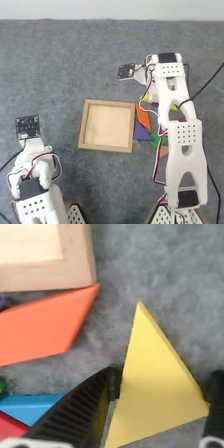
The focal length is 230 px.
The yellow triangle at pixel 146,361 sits 10.2 centimetres from the camera.
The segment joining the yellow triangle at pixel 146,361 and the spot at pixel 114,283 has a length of 3.7 centimetres.
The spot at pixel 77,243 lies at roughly 8.1 centimetres from the camera.
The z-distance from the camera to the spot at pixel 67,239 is 8.1 centimetres.
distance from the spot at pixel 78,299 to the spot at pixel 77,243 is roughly 2.0 centimetres
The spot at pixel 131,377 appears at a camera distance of 10.8 centimetres.
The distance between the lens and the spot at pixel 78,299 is 9.0 centimetres.
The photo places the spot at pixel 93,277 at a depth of 8.8 centimetres.
